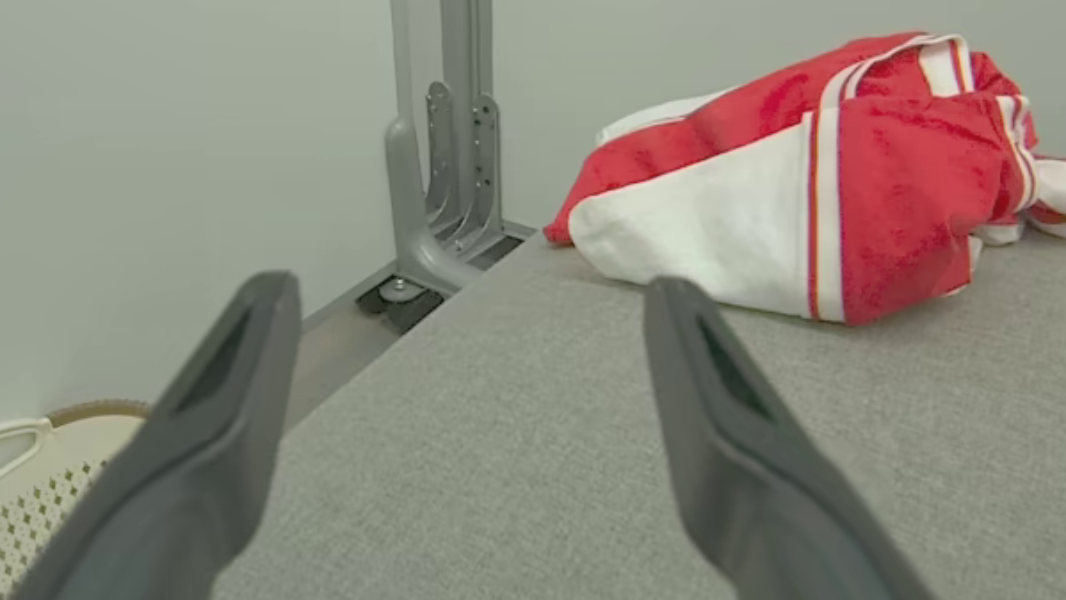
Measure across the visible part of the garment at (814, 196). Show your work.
Physical size ≈ 18.8 cm
Opposite edges: (596, 268), (1032, 125)
Size in the image = sqrt((1032 - 596)^2 + (268 - 125)^2) = 459 px
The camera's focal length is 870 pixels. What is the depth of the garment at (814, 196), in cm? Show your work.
Distance from the camera = focal length * physical size / size in the image = 870 * 18.8 / 459 = 35.6 cm
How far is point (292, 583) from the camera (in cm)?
28.7
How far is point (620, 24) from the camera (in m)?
0.881
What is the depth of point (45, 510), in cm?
67.0
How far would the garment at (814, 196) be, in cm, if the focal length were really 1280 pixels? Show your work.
Distance from the camera = focal length * physical size / size in the image = 1280 * 18.8 / 459 = 52.4 cm
